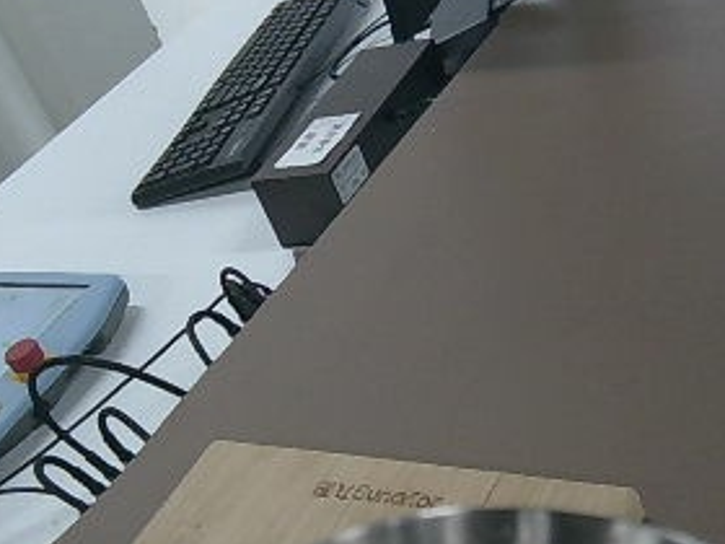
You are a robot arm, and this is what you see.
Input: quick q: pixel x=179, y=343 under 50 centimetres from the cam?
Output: no
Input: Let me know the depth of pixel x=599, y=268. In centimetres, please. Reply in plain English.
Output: The z-distance from the camera to pixel x=599, y=268 is 65.6 centimetres.
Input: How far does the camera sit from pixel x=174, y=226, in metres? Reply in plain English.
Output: The distance from the camera to pixel x=174, y=226 is 1.146 metres.
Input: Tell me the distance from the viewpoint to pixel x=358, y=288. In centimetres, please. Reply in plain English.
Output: Pixel x=358, y=288 appears at a camera distance of 73.1 centimetres.
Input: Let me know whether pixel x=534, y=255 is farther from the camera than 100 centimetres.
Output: no
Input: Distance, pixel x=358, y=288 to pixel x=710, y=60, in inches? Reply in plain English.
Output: The 3D distance between pixel x=358, y=288 and pixel x=710, y=60 comes to 11.4 inches.
